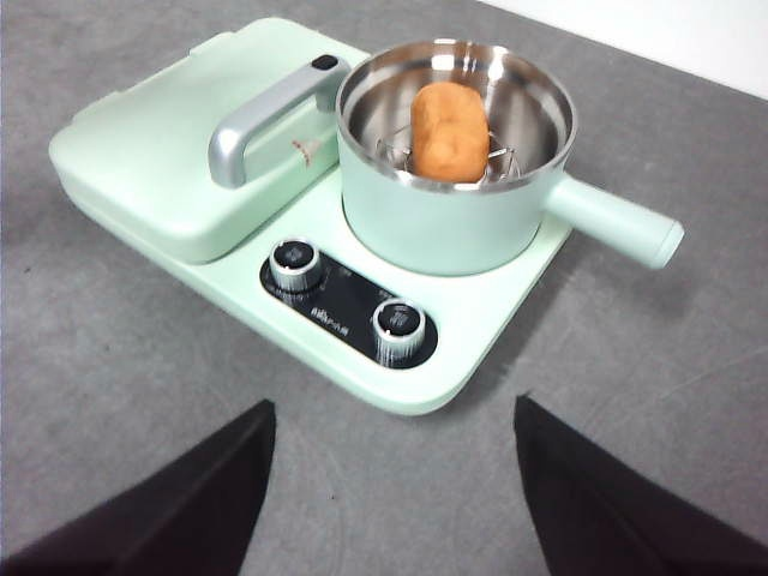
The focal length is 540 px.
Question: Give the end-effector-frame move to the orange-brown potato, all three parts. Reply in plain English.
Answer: It's 3.5 cm right, 3.9 cm up and 25.5 cm forward.

